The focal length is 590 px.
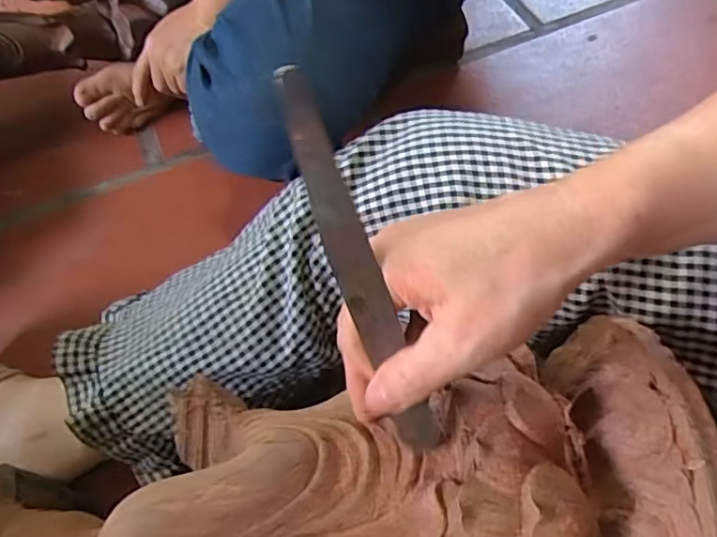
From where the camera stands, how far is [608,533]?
27.1cm

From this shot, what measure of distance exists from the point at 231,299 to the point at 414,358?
0.743ft

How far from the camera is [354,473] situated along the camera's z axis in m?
0.274

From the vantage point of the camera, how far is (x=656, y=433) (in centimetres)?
27.0

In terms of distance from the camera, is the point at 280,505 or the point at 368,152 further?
the point at 368,152

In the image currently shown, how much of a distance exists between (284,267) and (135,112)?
40.6 centimetres

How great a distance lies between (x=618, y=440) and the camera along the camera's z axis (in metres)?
0.278

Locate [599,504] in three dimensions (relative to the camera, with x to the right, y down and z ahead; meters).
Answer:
(0.114, 0.112, 0.278)

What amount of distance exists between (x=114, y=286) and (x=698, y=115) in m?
0.548

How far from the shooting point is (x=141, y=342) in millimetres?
453

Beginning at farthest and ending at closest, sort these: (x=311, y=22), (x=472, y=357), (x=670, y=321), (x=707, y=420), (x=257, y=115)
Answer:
1. (x=311, y=22)
2. (x=257, y=115)
3. (x=670, y=321)
4. (x=707, y=420)
5. (x=472, y=357)

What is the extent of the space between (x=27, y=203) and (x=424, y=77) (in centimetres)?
50.0

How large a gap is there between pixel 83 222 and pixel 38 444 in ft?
0.879

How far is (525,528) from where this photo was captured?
0.245m

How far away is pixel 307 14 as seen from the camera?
42.0 centimetres

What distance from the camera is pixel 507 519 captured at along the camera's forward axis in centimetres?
24.7

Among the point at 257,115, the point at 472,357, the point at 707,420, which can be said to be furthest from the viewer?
the point at 257,115

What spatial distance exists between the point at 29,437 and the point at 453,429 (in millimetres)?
353

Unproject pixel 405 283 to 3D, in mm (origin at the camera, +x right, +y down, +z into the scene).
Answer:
(19, 6, 232)

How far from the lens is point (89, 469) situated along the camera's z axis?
0.470 meters

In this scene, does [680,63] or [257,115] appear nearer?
[257,115]

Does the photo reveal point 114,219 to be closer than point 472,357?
No

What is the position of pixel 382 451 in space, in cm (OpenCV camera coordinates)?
(1.1, 8.7, 28.1)
